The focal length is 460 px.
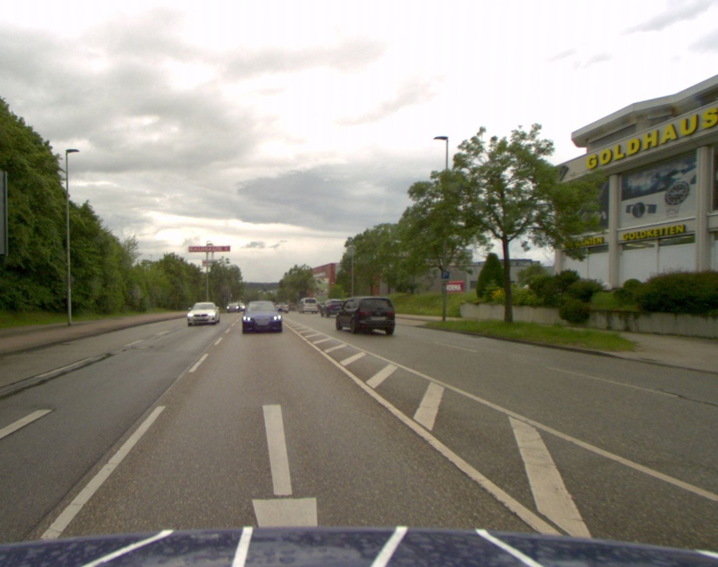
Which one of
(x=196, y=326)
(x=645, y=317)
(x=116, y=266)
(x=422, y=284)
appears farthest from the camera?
(x=422, y=284)

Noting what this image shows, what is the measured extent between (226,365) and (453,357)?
6.34 metres

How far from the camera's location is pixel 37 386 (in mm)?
7888

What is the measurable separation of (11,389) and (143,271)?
48812 millimetres

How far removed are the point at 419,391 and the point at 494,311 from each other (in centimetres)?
2789

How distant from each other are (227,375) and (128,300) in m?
43.7

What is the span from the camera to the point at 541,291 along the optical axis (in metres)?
29.4

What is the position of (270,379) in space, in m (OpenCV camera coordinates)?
(-1.88, 1.98, 9.10)

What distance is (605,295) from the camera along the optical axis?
87.2 ft

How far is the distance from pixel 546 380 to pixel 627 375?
224 cm

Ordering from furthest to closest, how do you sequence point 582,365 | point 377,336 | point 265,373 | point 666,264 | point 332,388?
point 666,264 > point 377,336 > point 582,365 > point 265,373 > point 332,388

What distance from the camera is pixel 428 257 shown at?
53817 millimetres

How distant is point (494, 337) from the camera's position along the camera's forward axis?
19.9m

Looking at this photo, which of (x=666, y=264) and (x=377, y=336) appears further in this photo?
(x=666, y=264)

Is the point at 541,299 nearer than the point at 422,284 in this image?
Yes

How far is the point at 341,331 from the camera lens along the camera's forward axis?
2132 centimetres

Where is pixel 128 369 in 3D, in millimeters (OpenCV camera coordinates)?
(-5646, 2106, 10060)

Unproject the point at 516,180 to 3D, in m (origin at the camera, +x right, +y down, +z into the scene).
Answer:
(6.15, -4.32, 21.61)

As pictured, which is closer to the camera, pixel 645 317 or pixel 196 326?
pixel 645 317

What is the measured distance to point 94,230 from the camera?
35.9 m

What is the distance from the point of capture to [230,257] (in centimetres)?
7537

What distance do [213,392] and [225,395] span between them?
1.16 feet

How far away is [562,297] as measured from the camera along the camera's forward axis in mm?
28391
